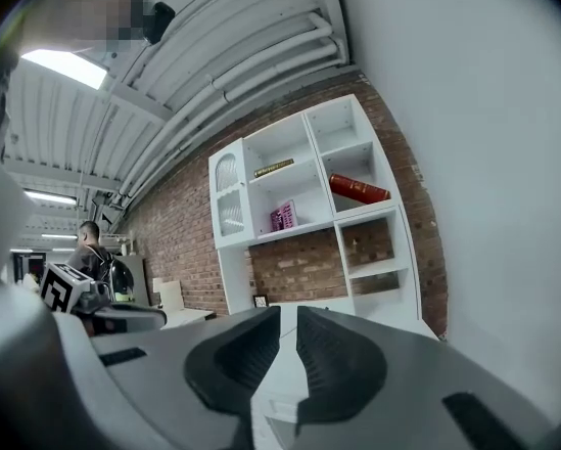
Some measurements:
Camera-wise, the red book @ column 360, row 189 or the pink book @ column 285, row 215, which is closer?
the red book
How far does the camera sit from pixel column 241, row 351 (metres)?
roughly 0.064m
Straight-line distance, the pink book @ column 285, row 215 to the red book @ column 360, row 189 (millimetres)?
roughly 414mm
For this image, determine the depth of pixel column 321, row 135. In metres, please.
roughly 0.951m
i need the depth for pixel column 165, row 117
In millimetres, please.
roughly 1287mm
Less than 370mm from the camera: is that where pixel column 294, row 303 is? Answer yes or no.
no
